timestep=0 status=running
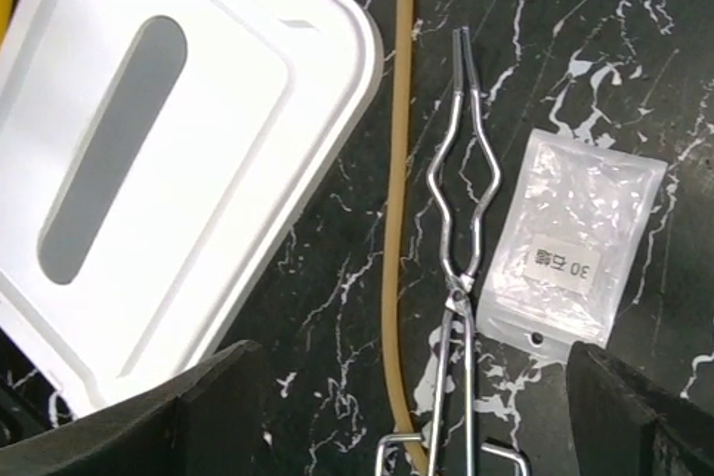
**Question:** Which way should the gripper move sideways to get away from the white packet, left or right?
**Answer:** left

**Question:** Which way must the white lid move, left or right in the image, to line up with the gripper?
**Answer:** right

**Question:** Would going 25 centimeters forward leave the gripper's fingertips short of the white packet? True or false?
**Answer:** false

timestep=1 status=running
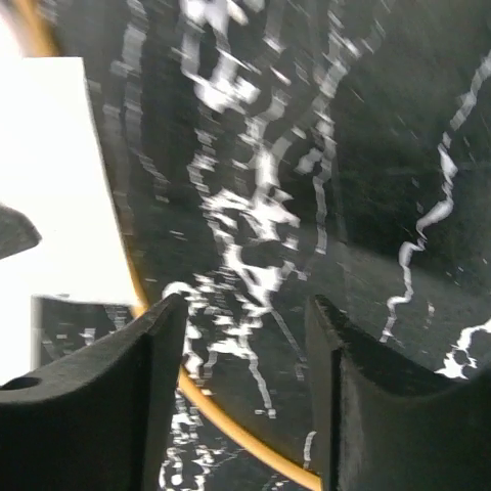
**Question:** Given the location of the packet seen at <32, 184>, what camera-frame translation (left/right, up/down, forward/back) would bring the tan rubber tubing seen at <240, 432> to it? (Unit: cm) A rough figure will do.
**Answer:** left: 12 centimeters, then up: 14 centimeters, then back: 1 centimeter

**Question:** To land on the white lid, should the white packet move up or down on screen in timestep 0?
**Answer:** up

